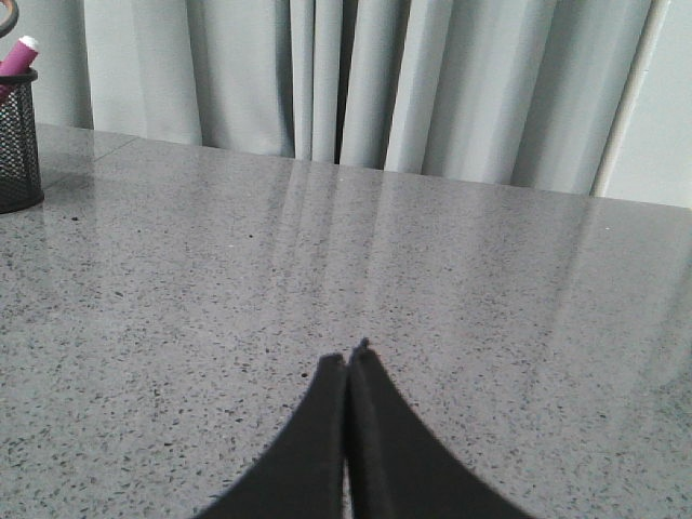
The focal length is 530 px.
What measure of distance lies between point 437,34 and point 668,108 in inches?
11.23

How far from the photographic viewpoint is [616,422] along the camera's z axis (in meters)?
0.261

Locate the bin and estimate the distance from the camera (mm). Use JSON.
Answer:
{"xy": [18, 141], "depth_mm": 393}

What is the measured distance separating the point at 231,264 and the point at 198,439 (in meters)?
0.164

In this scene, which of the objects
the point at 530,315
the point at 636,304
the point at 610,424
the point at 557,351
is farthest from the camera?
the point at 636,304

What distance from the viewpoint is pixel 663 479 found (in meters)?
0.229

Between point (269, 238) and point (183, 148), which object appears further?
point (183, 148)

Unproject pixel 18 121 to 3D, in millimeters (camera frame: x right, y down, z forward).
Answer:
(-241, -92, 389)

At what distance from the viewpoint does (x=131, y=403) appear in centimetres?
23.0

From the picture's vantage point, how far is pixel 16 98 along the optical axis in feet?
1.254

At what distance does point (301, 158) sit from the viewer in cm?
67.0

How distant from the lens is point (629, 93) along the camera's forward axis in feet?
2.068

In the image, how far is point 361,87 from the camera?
646 millimetres

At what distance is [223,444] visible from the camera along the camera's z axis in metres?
0.215

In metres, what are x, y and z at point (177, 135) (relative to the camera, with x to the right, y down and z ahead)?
(-0.210, -0.138, 0.650)

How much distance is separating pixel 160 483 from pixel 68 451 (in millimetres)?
39

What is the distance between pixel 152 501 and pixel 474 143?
577 millimetres

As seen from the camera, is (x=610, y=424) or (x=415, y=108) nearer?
(x=610, y=424)
